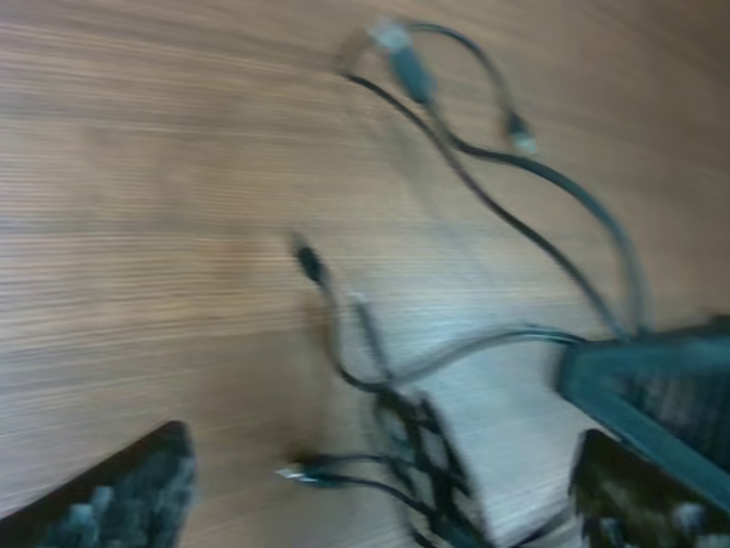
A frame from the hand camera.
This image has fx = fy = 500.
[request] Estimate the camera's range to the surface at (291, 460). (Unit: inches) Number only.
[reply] 10.5
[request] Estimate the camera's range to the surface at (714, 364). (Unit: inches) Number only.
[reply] 5.4
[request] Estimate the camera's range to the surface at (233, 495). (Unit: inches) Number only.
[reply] 9.9
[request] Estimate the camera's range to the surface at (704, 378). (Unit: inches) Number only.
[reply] 5.5
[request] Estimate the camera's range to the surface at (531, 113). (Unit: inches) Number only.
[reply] 15.5
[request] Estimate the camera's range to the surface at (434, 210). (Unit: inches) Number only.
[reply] 13.1
